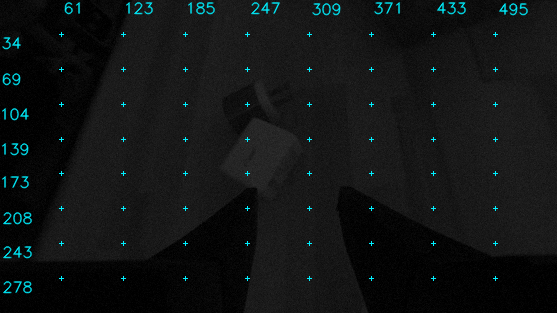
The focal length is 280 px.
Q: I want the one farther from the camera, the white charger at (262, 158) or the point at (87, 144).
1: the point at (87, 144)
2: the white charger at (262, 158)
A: 1
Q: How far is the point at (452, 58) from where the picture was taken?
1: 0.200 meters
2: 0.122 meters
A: 1
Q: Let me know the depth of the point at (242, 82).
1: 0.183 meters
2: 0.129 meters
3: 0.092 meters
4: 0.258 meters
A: 4
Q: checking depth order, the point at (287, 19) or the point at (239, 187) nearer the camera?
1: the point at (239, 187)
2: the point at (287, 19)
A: 1
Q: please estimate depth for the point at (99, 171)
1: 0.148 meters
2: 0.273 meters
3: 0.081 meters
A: 2
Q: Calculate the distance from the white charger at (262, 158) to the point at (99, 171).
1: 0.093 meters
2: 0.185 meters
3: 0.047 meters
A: 2
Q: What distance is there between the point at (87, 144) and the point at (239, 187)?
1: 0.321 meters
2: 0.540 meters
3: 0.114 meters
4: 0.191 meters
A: 4
